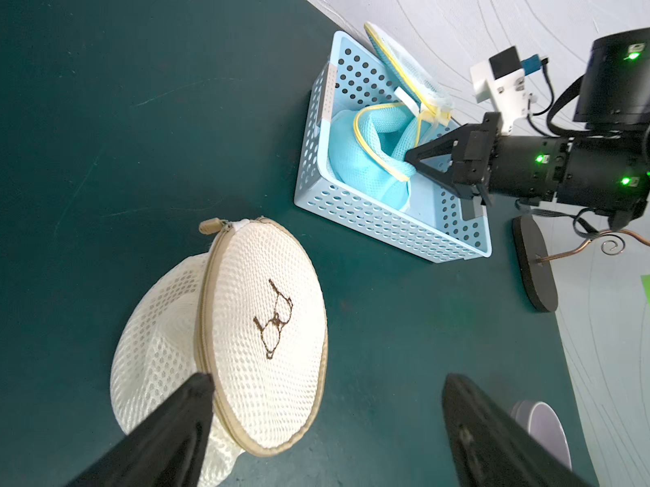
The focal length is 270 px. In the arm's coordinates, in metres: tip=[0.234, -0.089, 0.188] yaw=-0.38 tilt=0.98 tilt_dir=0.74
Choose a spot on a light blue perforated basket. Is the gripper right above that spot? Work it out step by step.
Light blue perforated basket: at (429, 230)
Spot straight below the gripper: (245, 372)
Offset right in the image ≈ 0.209 m
Offset up in the image ≈ 0.136 m
Image right, in the arm's axes = (cos(yaw), sin(yaw)) = (cos(-0.38), sin(-0.38)) = (0.929, -0.371)
Image up, in the arm's axes = (-sin(yaw), cos(yaw)) = (0.371, 0.929)
Move = offset right * image right + offset up * image up = 0.209 * (0.929, -0.371) + 0.136 * (0.371, 0.929) = (0.245, 0.049) m
Target = tip + move = (0.234, -0.089) + (0.245, 0.049) = (0.479, -0.040) m
Distance to move = sqrt(0.245^2 + 0.049^2) = 0.250 m
Lined up (within 0.02 m)? 0.250 >= 0.02, so no
